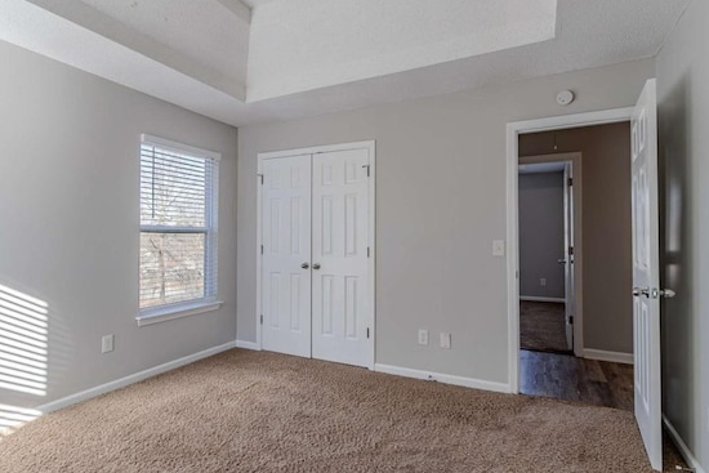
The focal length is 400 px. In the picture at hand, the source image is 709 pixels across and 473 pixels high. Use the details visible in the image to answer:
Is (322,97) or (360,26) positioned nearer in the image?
(360,26)

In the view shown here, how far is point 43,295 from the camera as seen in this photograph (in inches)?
104

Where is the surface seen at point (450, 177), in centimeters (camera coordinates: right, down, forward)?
(79, -49, 329)

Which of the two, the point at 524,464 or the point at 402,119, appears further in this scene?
the point at 402,119

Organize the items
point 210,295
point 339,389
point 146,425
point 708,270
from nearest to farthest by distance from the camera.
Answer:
point 708,270 < point 146,425 < point 339,389 < point 210,295

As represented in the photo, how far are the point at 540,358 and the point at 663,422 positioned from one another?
1515mm

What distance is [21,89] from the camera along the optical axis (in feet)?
8.45

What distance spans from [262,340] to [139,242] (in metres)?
1.59

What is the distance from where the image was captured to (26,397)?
8.36 feet

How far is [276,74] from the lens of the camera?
3.36 meters

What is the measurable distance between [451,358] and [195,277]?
8.31ft

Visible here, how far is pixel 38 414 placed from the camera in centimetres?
259

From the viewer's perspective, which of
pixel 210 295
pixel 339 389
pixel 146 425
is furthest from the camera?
pixel 210 295

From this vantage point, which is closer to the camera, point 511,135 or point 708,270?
point 708,270

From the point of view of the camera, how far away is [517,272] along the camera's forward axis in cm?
305

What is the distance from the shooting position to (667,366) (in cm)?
244

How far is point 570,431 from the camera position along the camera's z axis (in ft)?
7.91

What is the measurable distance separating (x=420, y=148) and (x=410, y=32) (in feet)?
3.04

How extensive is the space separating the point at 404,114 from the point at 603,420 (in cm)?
271

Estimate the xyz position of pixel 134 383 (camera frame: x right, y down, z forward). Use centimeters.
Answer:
(-180, 120, 321)

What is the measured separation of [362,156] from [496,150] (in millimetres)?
1165

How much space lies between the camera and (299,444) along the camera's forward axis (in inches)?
88.8

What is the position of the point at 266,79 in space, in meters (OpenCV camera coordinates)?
(-0.76, -1.34, 3.42)
